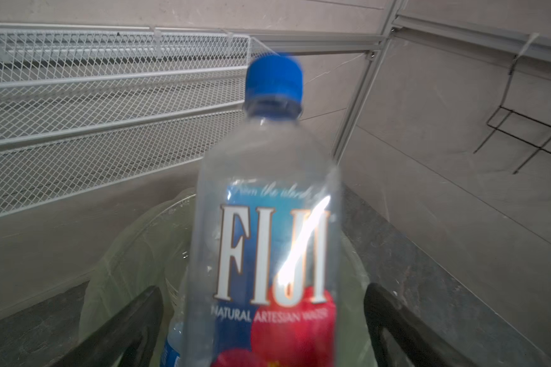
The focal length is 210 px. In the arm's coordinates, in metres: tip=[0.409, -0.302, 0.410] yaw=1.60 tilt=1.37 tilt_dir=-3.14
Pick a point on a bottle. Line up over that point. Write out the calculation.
Bottle: at (267, 244)
Where the gripper would land: (264, 300)
Gap right in the picture ≈ -0.003 m
Gap up in the picture ≈ 0.003 m
Picture right, in the arm's axes = (cos(yaw), sin(yaw)) = (cos(1.60), sin(1.60)) = (-0.029, 1.000)
Picture up, in the arm's axes = (-sin(yaw), cos(yaw)) = (-1.000, -0.029)
Move = gap right × picture right + gap up × picture up = -0.003 × (-0.029, 1.000) + 0.003 × (-1.000, -0.029) = (-0.003, -0.003) m
Target = tip + move = (0.409, -0.302) + (-0.003, -0.003) = (0.406, -0.305) m
Distance to move = √((-0.003)² + (-0.003)²) = 0.004 m
Lined up already (within 0.02 m)? 0.004 < 0.02, so yes
